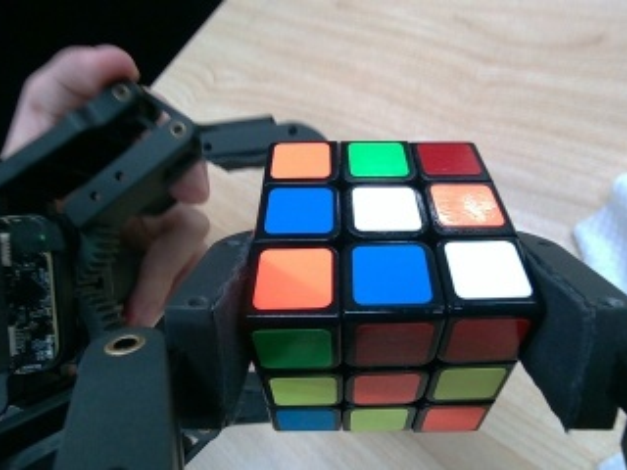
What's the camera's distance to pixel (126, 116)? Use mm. 144
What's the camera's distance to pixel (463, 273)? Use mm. 78
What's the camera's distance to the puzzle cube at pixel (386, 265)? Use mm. 80
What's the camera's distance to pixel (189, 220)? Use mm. 191
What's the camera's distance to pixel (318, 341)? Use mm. 78
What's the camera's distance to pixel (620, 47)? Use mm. 217
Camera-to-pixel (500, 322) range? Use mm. 75
